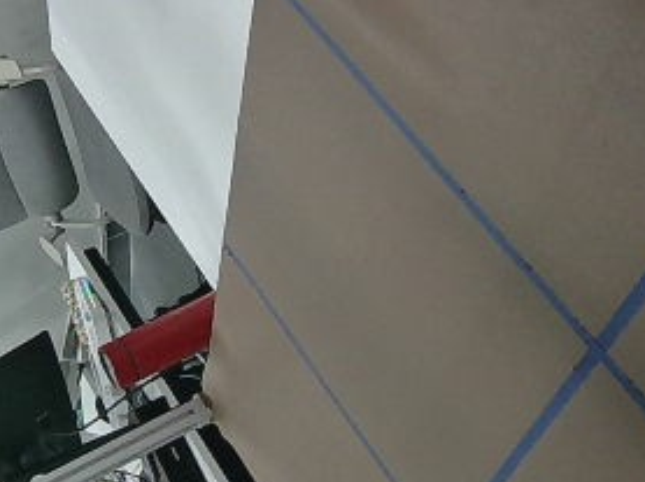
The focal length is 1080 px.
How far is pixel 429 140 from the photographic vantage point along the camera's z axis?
29.96 inches

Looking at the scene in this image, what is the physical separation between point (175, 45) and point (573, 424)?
2.586ft

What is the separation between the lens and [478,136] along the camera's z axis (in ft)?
2.33

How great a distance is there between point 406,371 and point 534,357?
0.20 metres

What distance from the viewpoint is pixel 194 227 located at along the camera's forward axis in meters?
1.57

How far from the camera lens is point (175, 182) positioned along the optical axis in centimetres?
156.1

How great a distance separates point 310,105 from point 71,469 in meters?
0.74

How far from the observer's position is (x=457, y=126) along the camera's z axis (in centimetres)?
72.5

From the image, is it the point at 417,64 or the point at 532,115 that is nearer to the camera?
the point at 532,115

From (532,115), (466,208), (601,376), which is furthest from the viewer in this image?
(466,208)

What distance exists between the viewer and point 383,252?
2.905 ft

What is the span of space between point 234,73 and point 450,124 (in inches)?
21.86

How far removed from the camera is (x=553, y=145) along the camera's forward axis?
0.65 m

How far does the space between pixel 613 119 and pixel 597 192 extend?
0.05 meters

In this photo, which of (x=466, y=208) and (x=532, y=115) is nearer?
(x=532, y=115)

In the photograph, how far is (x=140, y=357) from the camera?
1.37 metres

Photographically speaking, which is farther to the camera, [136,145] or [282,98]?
[136,145]

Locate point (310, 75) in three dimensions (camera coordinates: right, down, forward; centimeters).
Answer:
(-1.0, -13.2, 86.3)

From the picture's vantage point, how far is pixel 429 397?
92.3cm

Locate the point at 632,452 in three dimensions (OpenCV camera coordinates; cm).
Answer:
(19.8, 13.6, 71.2)

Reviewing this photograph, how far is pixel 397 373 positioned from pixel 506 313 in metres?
0.21

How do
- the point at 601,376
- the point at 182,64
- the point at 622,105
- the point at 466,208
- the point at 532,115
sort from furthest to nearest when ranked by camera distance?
the point at 182,64 > the point at 466,208 > the point at 601,376 > the point at 532,115 > the point at 622,105

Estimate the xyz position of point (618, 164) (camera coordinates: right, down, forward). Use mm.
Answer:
(162, -42, 612)
